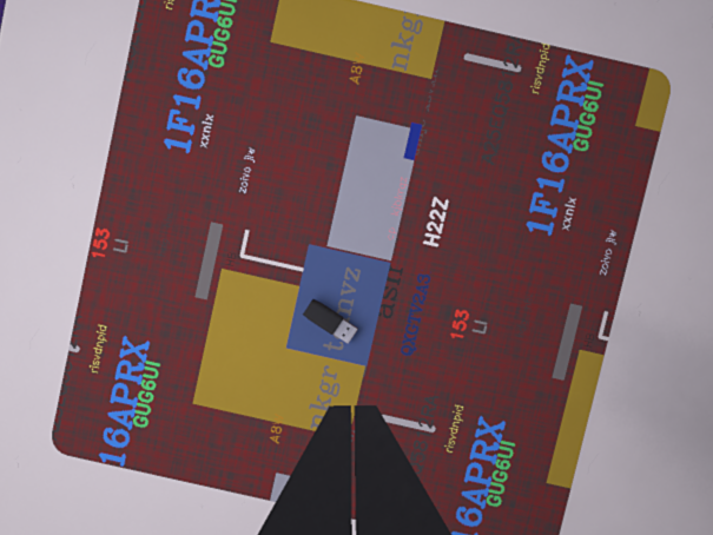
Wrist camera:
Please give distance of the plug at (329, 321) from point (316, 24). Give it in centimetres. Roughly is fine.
20
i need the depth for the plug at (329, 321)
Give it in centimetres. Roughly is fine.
34
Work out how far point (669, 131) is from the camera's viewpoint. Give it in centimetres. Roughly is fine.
34
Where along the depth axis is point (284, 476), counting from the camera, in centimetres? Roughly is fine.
35
